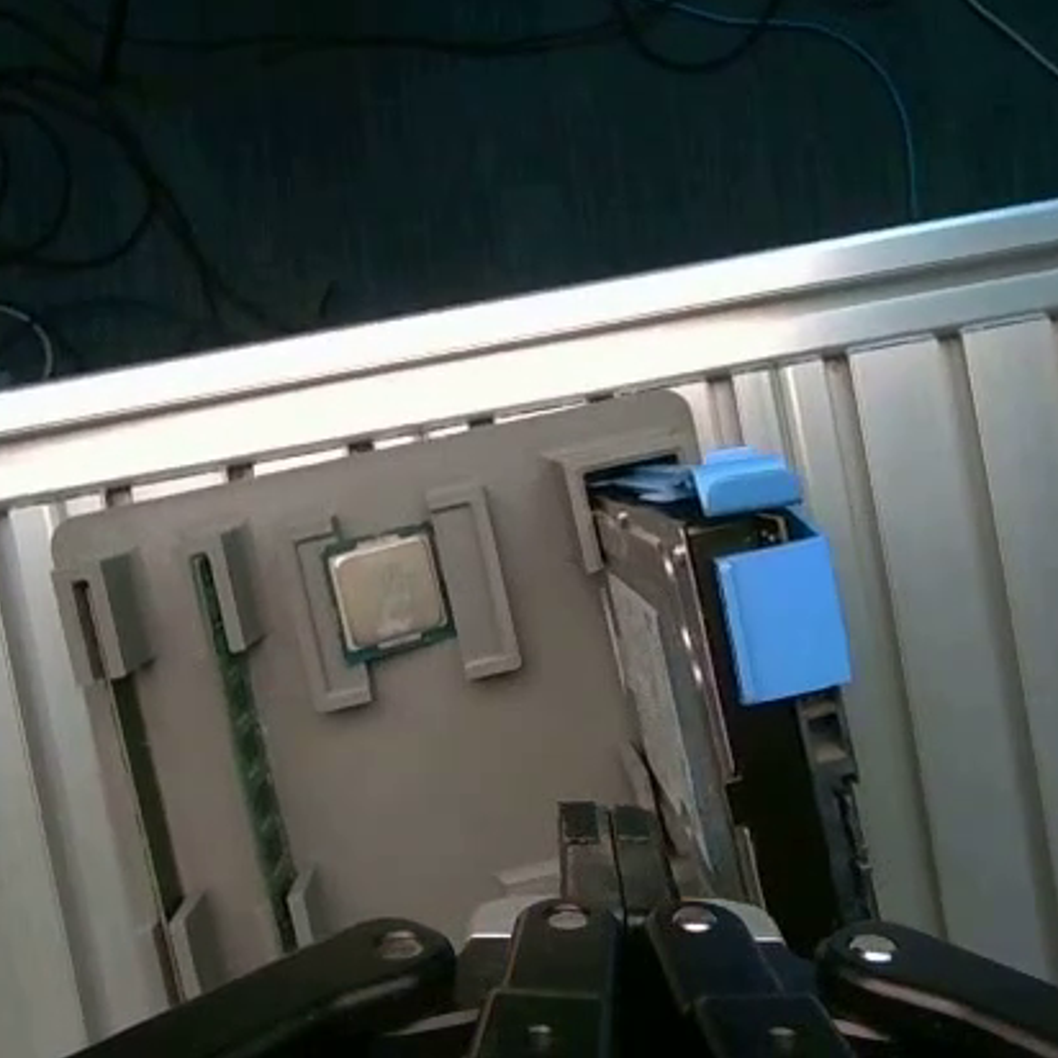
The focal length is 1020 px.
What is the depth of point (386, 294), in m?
1.144
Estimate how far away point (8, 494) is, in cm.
32.5
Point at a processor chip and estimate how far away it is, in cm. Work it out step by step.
Pixel: (383, 579)
Opposite edges: (376, 540), (400, 648)
Size in pixels = √((400 − 376)² + (648 − 540)²) = 111 px
True size ≈ 3.4 cm
Distance from the camera = focal length × true size / size in pixels = 1020 × 3.4 / 111 = 31.2 cm
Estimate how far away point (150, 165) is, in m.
1.131
